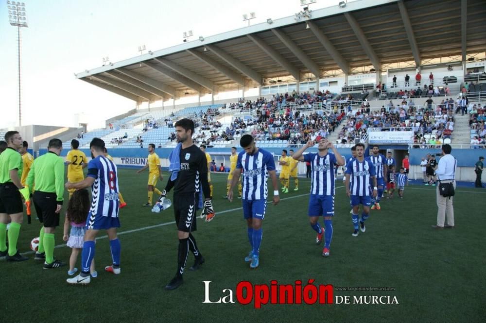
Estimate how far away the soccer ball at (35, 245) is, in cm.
535.2
